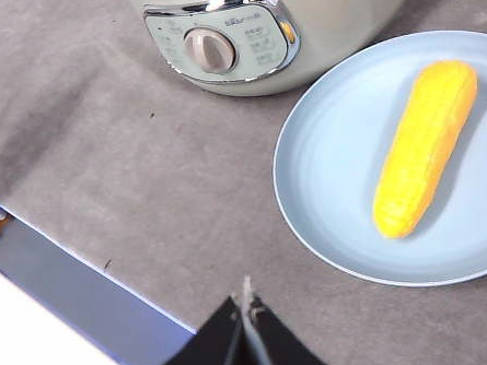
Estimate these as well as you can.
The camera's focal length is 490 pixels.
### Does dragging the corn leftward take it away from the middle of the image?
No.

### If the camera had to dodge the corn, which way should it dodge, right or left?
Left.

